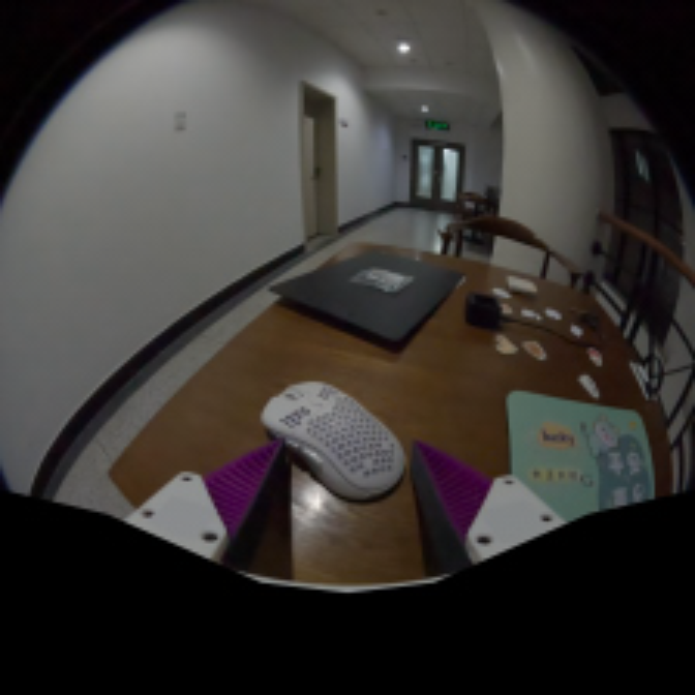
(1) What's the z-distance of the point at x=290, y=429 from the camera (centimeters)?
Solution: roughly 18 centimeters
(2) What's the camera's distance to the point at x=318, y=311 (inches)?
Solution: roughly 15 inches
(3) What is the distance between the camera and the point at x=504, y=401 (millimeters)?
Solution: roughly 244 millimeters
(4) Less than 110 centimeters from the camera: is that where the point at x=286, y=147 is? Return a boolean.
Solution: false
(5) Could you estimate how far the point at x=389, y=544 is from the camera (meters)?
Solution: roughly 0.14 meters
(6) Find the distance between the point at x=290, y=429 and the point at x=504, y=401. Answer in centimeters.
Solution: roughly 21 centimeters
